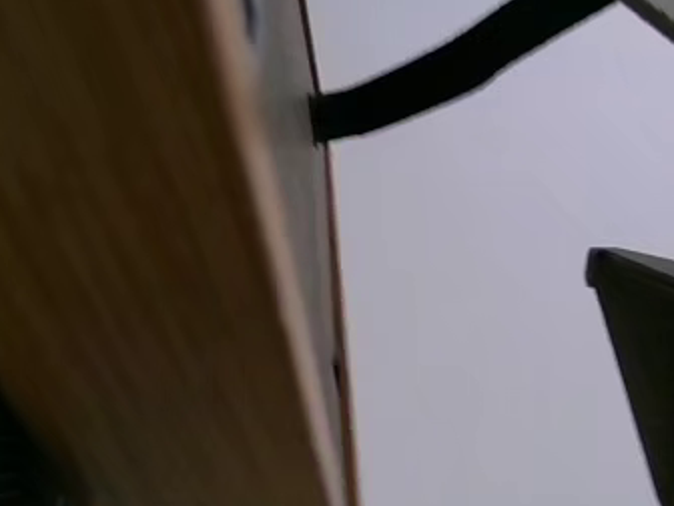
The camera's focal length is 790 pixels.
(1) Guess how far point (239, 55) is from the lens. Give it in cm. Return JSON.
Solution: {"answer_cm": 5.5}
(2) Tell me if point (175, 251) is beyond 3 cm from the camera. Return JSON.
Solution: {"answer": true}
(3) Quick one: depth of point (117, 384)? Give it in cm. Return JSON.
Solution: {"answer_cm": 5.9}
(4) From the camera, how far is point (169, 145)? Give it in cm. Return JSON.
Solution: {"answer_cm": 5.4}
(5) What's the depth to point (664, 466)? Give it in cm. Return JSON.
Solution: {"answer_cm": 8.9}
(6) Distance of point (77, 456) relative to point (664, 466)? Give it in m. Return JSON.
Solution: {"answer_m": 0.061}
